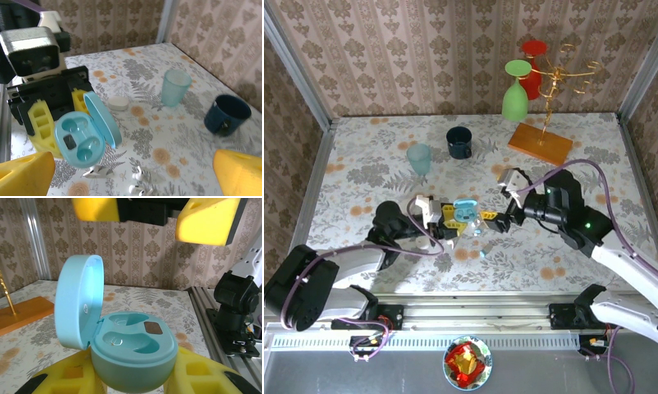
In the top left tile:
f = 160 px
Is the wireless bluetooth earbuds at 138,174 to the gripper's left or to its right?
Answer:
It's right for the wireless bluetooth earbuds at 138,174.
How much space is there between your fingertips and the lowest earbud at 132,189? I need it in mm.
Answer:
approx 264 millimeters
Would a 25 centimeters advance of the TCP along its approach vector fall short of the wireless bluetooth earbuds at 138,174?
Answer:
no
